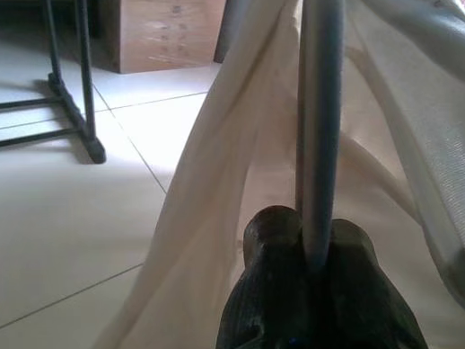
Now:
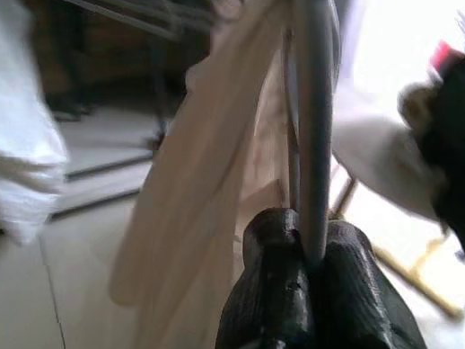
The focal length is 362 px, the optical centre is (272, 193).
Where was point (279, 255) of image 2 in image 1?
on the gripper
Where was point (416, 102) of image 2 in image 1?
hidden
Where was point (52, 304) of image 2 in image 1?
out of view
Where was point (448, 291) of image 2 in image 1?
hidden
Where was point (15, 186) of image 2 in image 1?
out of view
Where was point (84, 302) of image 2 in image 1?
out of view
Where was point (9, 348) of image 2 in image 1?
out of view
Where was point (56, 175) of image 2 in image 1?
out of view
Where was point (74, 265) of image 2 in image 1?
out of view
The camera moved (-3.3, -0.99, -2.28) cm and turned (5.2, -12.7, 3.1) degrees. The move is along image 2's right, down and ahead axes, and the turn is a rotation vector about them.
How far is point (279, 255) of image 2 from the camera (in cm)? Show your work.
Match in image 1: it moves with the camera, so can't triangulate
Depth ≈ 7.0 cm
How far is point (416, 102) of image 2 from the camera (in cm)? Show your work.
Match in image 1: hidden, so can't triangulate
Depth ≈ 73.8 cm
